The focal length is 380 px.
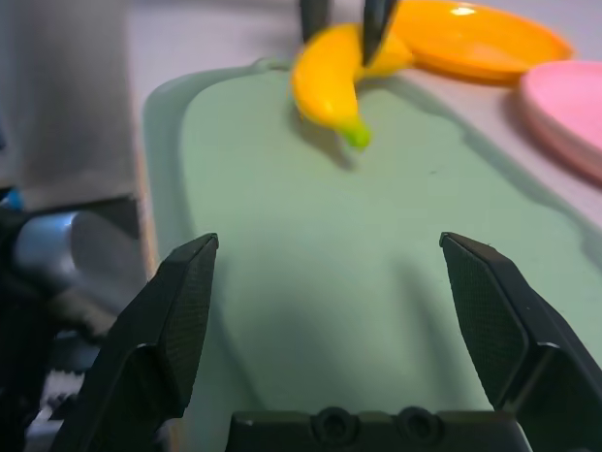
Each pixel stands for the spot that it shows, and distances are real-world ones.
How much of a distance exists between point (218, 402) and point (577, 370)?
0.098m

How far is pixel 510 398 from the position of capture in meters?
0.084

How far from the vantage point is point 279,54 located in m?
0.327

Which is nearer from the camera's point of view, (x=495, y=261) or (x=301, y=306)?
(x=495, y=261)

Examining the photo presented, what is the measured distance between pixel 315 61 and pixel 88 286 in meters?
0.178

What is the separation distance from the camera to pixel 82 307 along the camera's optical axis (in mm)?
211

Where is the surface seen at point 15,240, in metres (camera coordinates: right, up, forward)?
(-0.154, -0.008, 0.203)

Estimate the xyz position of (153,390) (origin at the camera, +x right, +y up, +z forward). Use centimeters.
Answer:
(-3.2, -3.5, 8.2)

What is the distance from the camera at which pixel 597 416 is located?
0.066 meters

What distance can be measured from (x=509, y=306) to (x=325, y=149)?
15.8 cm

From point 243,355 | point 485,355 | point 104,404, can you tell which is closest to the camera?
point 104,404

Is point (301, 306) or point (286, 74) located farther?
point (286, 74)

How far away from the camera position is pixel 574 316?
16.2 cm

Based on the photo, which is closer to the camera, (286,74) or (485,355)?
(485,355)

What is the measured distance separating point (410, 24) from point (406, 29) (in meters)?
0.017

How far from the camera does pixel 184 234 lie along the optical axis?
16.5 cm

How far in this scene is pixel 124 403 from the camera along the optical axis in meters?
0.071

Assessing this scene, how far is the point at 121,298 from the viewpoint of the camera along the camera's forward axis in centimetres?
22.7

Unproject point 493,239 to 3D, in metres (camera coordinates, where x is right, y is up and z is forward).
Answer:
(0.097, -0.007, 0.191)

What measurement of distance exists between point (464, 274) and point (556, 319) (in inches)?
1.18

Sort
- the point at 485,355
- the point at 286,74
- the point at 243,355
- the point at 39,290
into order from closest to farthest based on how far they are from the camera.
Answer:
the point at 485,355
the point at 243,355
the point at 39,290
the point at 286,74

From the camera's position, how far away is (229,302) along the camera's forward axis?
14.8 cm
